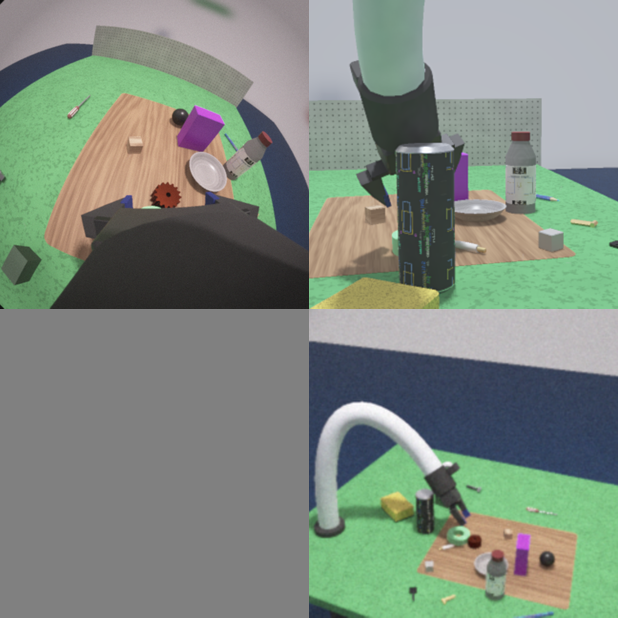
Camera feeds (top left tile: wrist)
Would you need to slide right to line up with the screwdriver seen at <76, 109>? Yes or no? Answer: no
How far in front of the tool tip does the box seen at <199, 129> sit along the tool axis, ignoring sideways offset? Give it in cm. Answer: 11.8 centimetres forward.
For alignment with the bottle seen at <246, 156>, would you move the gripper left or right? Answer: Should be right.
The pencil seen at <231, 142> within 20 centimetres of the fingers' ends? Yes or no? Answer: no
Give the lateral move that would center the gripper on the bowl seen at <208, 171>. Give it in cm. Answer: It's 9.0 centimetres to the right.
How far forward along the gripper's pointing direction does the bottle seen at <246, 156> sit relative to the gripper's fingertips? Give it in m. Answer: That'd be 0.099 metres.
